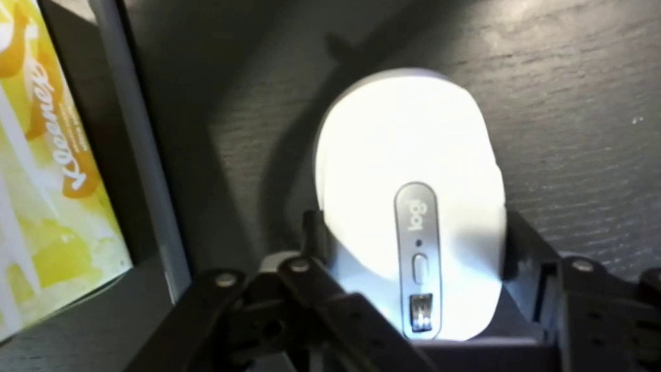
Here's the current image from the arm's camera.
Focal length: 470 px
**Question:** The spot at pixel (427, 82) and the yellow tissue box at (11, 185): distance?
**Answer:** 122 mm

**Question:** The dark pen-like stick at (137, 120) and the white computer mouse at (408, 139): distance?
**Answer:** 101 mm

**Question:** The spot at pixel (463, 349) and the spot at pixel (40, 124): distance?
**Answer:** 144 mm

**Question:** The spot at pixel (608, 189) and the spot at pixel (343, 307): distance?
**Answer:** 131 mm

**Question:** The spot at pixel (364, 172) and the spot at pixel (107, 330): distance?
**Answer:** 124 mm

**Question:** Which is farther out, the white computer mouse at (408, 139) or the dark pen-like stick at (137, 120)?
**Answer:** the dark pen-like stick

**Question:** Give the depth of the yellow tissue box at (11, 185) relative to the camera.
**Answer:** 129 mm

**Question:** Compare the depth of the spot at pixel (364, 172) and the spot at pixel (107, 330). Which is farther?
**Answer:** the spot at pixel (107, 330)

